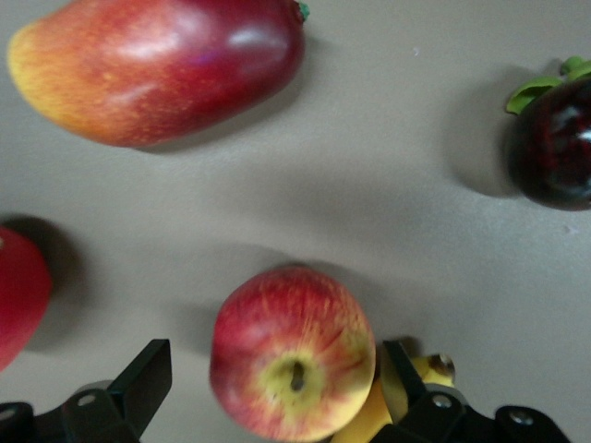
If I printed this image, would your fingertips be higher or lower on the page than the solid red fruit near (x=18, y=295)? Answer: lower
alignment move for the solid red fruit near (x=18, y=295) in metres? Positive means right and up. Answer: -0.112, 0.032
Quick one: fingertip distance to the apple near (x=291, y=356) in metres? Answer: 0.031
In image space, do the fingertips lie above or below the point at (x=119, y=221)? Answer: below
